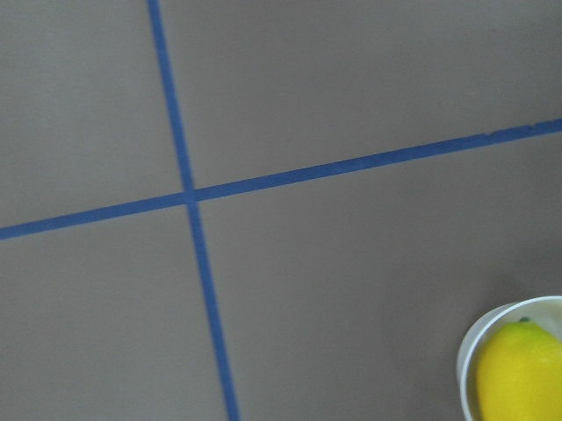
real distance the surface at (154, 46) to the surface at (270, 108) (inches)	4.4
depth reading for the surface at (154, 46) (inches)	13.5
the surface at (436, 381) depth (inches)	12.1
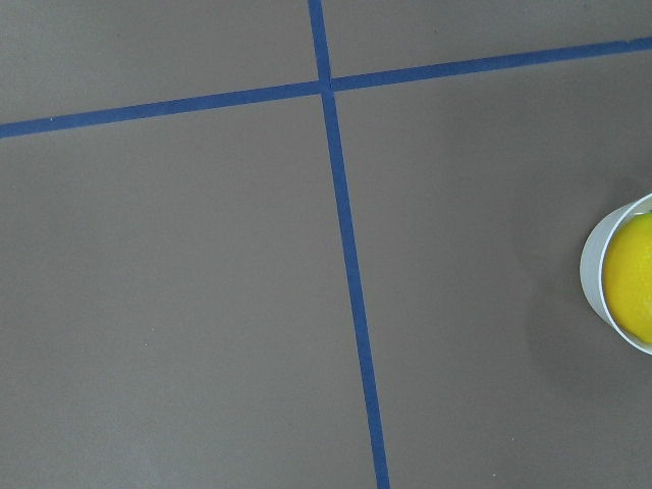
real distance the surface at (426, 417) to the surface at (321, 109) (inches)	10.0
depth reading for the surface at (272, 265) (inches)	14.4
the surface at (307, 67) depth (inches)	14.1
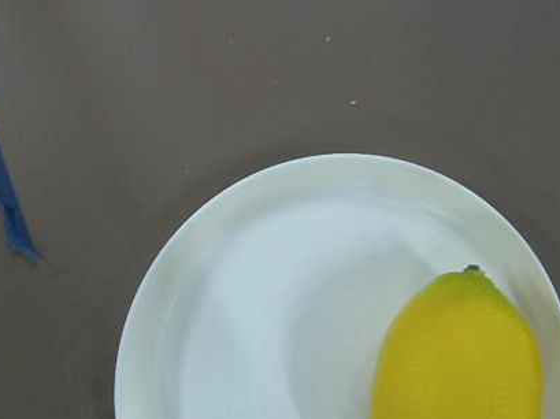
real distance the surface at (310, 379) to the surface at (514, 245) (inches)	4.1
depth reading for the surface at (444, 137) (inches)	10.8
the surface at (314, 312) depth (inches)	10.6
